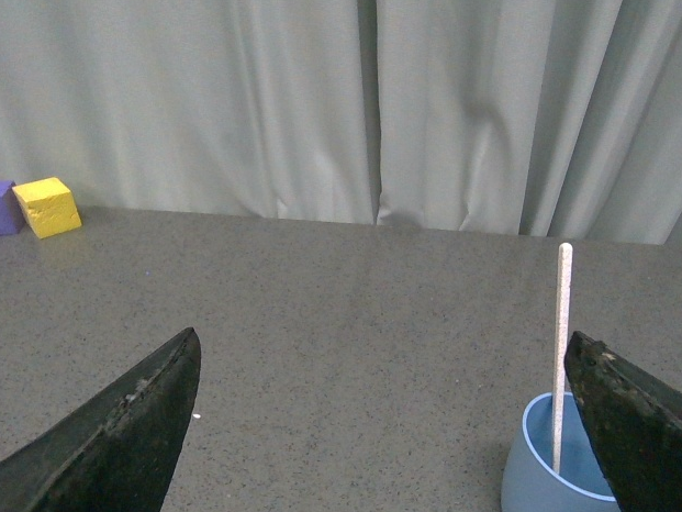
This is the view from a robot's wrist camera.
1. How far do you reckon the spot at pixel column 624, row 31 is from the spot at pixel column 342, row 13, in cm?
35.8 cm
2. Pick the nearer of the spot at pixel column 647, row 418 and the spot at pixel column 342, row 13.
The spot at pixel column 647, row 418
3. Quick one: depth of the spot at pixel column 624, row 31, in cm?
55.7 cm
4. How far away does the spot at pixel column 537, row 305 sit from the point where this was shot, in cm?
55.9 cm
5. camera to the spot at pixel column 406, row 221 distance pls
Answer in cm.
69.6 cm
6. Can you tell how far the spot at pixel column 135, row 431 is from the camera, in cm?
7.0 cm
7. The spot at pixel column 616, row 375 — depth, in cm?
8.0 cm
